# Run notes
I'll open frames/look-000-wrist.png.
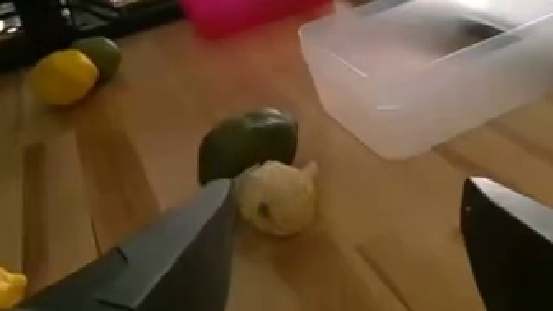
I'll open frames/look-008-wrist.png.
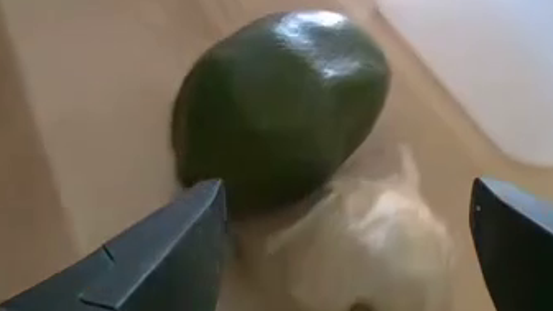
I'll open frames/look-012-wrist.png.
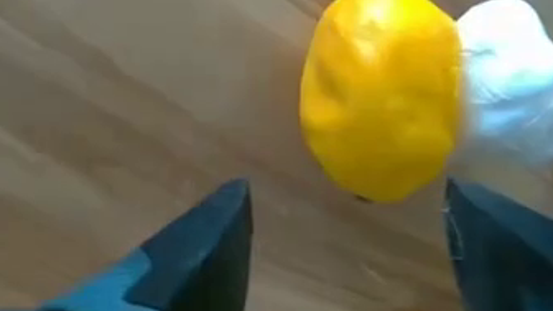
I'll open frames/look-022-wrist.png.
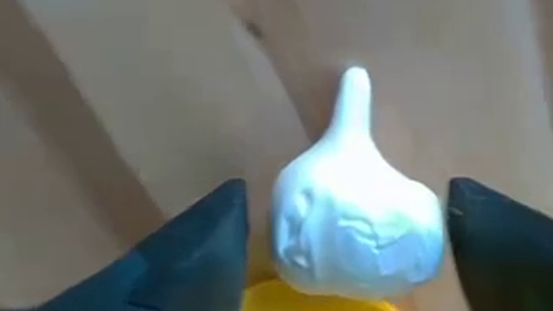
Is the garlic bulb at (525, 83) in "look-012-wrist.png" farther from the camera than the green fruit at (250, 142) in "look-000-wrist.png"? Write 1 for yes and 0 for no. 0
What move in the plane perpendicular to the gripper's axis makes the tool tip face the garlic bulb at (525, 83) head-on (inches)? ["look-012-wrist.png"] 2.4 inches right, then 0.1 inches up.
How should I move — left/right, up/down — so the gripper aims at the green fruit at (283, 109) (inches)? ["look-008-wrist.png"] 0.7 inches left, then 0.3 inches up.
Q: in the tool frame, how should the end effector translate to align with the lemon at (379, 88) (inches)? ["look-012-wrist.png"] 0.4 inches right, then 0.3 inches up.
